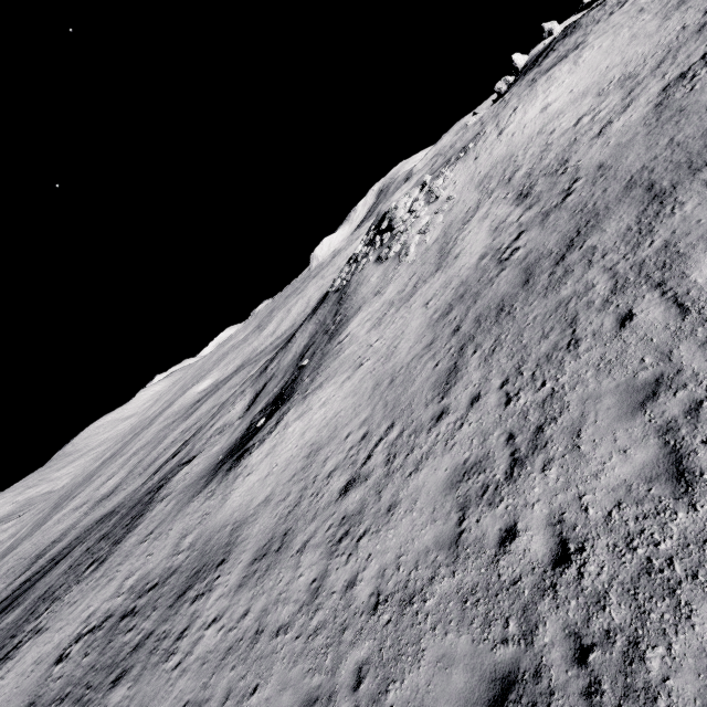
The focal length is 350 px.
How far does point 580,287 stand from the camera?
10.3m

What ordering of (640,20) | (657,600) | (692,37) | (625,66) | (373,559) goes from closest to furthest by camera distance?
(657,600)
(373,559)
(692,37)
(625,66)
(640,20)

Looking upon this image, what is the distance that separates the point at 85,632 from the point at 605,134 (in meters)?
32.5

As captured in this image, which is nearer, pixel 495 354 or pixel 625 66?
pixel 495 354

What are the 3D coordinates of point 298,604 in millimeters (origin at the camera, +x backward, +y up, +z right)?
(-9234, -6565, -1428)

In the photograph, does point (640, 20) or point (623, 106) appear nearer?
point (623, 106)

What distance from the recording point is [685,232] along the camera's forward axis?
898cm

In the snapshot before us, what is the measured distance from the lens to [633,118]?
14.6 m

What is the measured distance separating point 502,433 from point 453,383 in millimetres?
3003

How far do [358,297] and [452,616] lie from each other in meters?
22.6

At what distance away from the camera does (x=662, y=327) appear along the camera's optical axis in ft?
25.3

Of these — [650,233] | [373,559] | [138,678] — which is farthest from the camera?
[138,678]

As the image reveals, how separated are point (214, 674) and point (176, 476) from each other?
21.5m

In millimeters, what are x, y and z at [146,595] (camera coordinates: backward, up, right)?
(-15312, -10503, -8972)

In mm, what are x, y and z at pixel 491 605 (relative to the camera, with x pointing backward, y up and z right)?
(-6156, -4396, 2395)

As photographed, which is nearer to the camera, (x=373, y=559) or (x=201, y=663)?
(x=373, y=559)

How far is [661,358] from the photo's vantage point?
7.23 metres

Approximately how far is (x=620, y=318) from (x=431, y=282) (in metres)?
10.9

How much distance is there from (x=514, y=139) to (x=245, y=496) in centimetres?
2596

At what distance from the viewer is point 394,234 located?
94.2 feet

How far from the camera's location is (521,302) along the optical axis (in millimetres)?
11914

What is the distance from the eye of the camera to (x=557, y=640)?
5.20 metres

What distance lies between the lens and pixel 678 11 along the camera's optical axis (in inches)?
726
